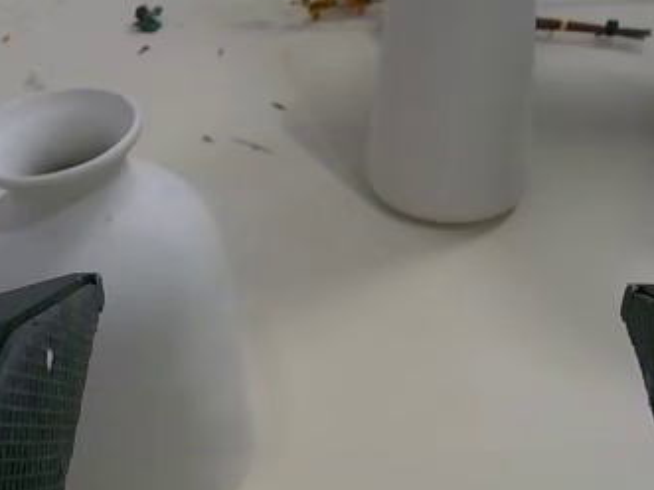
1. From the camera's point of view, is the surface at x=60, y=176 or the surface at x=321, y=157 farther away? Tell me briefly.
Probably the surface at x=321, y=157.
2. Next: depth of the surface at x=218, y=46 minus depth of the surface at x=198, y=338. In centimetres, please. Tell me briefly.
by 31.5 centimeters
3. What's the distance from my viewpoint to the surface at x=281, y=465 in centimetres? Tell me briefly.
I'd estimate 26.5 centimeters.
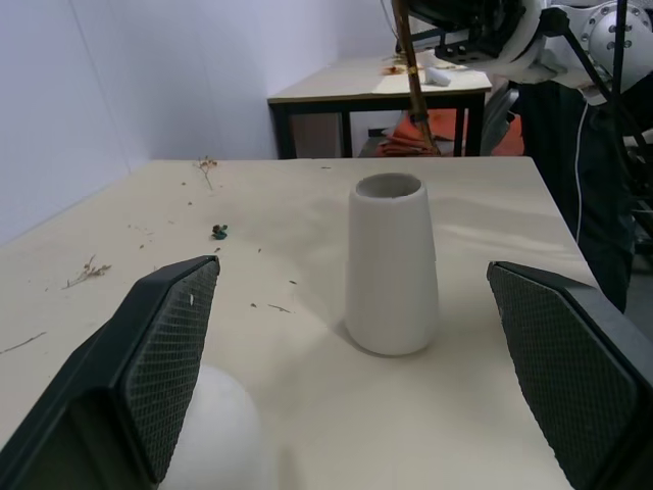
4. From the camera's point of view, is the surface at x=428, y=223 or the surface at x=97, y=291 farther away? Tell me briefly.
Probably the surface at x=97, y=291.
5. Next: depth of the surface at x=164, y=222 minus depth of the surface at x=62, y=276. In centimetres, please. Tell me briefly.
by 10.8 centimeters
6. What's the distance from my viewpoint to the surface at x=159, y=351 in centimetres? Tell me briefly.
I'd estimate 6.8 centimeters.
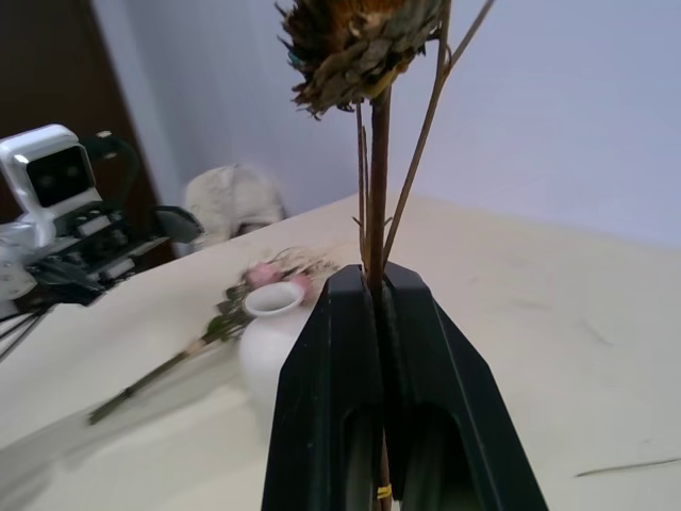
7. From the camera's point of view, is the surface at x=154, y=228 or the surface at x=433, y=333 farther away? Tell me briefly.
Probably the surface at x=154, y=228.
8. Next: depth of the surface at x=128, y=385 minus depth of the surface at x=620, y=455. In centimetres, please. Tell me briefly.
by 14.9 centimeters
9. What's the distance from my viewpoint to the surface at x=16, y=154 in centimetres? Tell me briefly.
I'd estimate 26.6 centimeters.
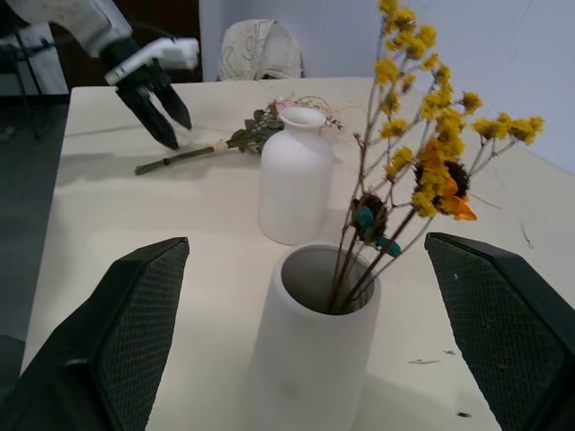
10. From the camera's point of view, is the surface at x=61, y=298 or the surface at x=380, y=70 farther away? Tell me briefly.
Probably the surface at x=61, y=298.
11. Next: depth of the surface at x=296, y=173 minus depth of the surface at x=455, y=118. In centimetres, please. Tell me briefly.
by 21.3 centimeters
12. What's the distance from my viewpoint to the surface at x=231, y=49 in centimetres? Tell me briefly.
I'd estimate 125.5 centimeters.
